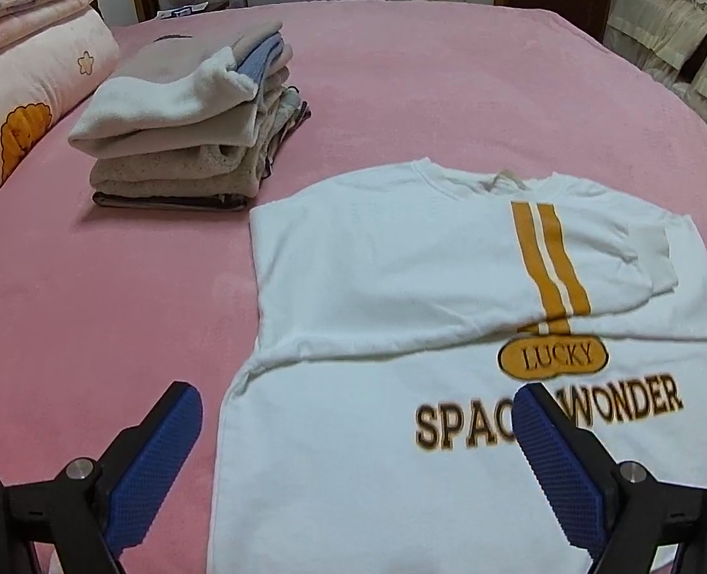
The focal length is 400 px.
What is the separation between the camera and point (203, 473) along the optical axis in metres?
0.23

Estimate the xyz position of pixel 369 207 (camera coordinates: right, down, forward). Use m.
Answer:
(0.016, -0.079, 0.392)

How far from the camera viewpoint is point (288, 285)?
1.093 ft

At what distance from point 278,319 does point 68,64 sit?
0.81 m

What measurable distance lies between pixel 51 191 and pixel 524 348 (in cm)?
64.5

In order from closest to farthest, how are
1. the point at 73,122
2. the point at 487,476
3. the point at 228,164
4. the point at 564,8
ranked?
the point at 487,476 < the point at 228,164 < the point at 73,122 < the point at 564,8

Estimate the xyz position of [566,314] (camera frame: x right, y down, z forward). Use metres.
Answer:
(0.175, 0.023, 0.294)

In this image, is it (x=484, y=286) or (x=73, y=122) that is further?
(x=73, y=122)

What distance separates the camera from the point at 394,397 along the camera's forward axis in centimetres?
27.4

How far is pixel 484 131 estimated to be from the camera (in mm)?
503

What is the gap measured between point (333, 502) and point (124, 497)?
0.19 metres

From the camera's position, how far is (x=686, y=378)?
0.25m

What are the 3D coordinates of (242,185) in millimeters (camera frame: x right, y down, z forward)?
(-119, -109, 406)

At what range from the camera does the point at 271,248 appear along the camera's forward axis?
362mm

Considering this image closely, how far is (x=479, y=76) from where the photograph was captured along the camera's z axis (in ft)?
2.14

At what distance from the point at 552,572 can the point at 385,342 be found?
21.2 centimetres

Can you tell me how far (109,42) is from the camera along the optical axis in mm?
712

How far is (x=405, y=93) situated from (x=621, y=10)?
68.46 inches

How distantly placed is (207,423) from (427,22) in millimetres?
1162

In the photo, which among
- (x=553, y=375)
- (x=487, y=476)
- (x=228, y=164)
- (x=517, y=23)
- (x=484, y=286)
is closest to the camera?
(x=487, y=476)

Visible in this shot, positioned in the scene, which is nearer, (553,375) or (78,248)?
(553,375)

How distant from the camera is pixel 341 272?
344mm

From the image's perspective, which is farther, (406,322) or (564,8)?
(564,8)
